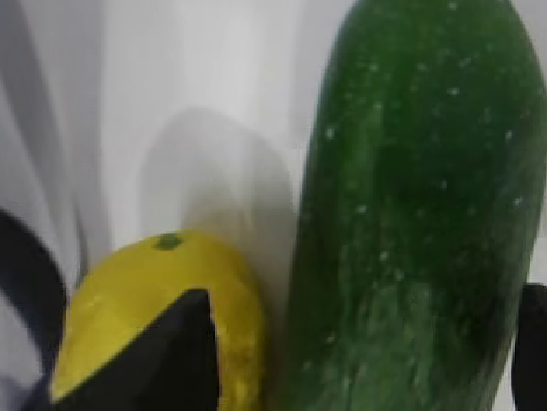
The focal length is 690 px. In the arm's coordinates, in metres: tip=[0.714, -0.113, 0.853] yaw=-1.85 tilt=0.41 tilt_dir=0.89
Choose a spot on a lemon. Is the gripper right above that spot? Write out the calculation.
Lemon: pixel (234, 364)
Spot straight below the gripper: (435, 240)
Error right in the picture ≈ -0.044 m
Error up in the picture ≈ -0.029 m
Picture right, in the arm's axes = (cos(yaw), sin(yaw)) = (cos(-1.85), sin(-1.85)) = (-0.276, -0.961)
Picture up, in the arm's axes = (-sin(yaw), cos(yaw)) = (0.961, -0.276)
Move = error right * picture right + error up * picture up = -0.044 * (-0.276, -0.961) + (-0.029) * (0.961, -0.276) = (-0.016, 0.050) m
Goal = tip + move = (0.714, -0.113) + (-0.016, 0.050) = (0.698, -0.063) m
Length of the move = sqrt((-0.016)^2 + 0.050^2) = 0.052 m
Lined up (within 0.02 m)? 0.052 >= 0.02, so no
